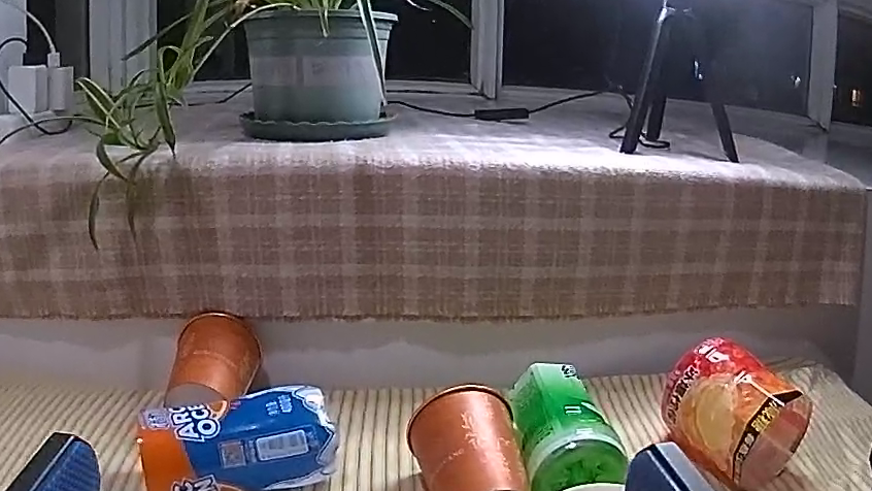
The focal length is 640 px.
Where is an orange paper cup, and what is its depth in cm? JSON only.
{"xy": [474, 468], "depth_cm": 33.6}
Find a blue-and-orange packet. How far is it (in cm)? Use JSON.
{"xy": [242, 453], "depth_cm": 36.1}
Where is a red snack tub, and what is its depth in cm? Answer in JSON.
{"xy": [732, 417], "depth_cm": 36.2}
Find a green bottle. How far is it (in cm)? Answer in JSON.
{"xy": [567, 437], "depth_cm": 34.6}
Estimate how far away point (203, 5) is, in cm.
43.8
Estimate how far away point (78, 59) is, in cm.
105.3
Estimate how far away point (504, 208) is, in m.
0.48
